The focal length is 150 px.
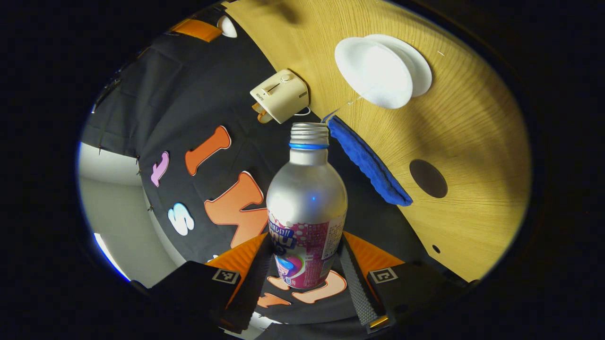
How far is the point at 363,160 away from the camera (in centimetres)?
39.3

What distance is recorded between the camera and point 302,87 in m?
0.377

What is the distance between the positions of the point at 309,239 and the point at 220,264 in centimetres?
6.8

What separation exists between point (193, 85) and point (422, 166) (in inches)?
35.92

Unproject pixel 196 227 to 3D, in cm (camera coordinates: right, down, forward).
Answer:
(-53.4, 32.0, 58.3)

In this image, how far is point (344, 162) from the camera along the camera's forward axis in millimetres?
533

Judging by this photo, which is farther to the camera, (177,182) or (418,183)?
(177,182)

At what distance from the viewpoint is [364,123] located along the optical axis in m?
0.292

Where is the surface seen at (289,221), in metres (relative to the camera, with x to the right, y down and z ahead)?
(-0.008, 0.036, 0.093)

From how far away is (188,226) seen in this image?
588mm

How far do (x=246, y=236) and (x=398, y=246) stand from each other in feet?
1.961

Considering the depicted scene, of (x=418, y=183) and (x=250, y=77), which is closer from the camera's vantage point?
(x=418, y=183)

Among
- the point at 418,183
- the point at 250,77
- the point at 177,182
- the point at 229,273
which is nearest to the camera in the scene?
the point at 229,273

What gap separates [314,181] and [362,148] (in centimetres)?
30.8

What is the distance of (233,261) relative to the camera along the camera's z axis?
0.269 feet

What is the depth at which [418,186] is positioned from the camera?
0.256 metres

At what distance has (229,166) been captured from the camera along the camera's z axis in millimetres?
608

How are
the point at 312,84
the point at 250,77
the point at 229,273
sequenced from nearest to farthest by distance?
the point at 229,273
the point at 312,84
the point at 250,77

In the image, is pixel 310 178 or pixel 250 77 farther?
pixel 250 77

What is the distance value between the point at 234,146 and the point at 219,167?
0.421 feet

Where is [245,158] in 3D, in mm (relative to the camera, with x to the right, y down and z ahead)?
(-239, -67, 607)

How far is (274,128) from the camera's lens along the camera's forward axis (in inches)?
24.22

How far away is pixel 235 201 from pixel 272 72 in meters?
0.643
